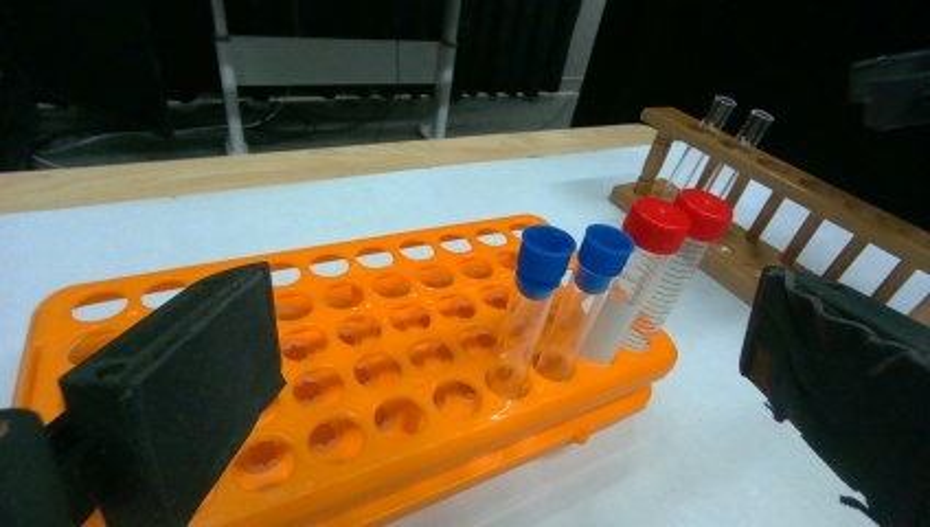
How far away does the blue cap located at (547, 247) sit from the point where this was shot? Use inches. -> About 5.8 in
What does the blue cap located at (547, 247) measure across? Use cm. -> About 1.4 cm
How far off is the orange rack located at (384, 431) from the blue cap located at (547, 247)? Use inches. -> About 3.4 in
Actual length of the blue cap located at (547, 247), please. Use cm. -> About 2.3 cm
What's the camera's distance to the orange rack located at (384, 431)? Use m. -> About 0.167 m
